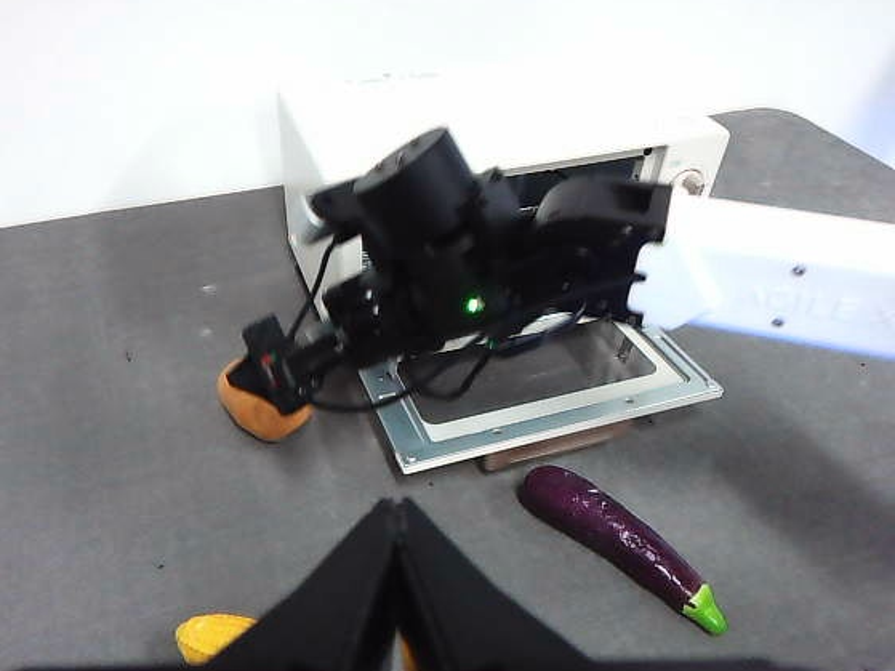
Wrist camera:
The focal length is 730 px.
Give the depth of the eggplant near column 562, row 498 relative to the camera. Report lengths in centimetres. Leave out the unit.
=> 54.9
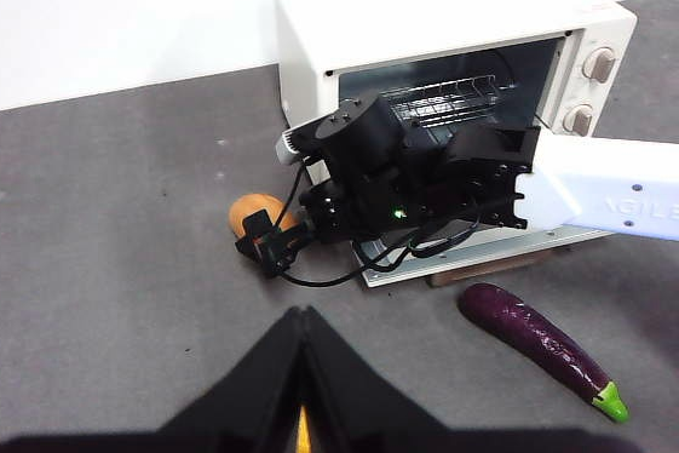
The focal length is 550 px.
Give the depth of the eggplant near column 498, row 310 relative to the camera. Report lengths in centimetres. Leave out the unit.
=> 52.6
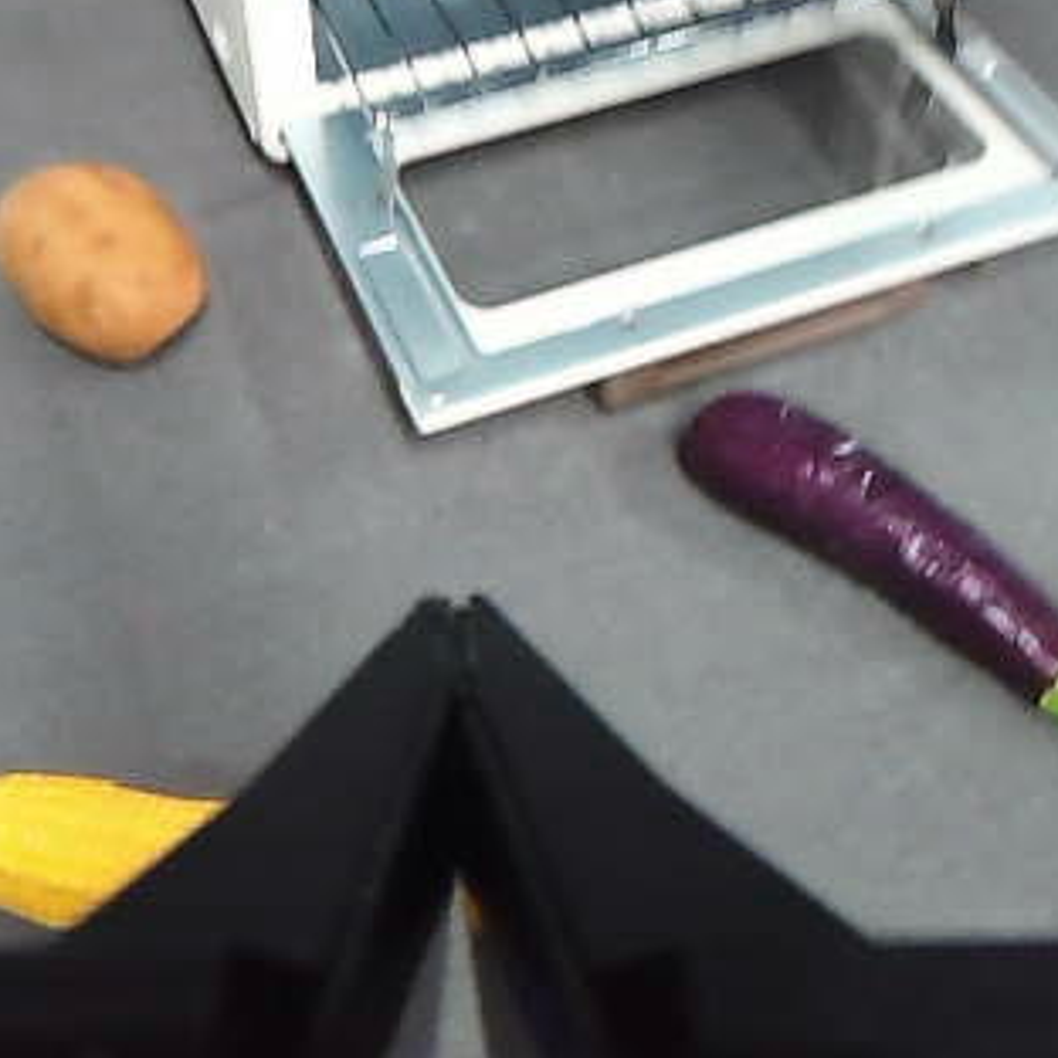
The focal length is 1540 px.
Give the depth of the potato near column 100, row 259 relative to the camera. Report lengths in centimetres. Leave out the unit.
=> 55.1
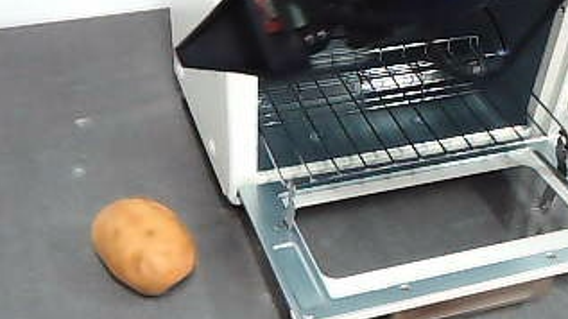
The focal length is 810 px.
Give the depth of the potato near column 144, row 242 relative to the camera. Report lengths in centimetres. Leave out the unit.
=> 59.1
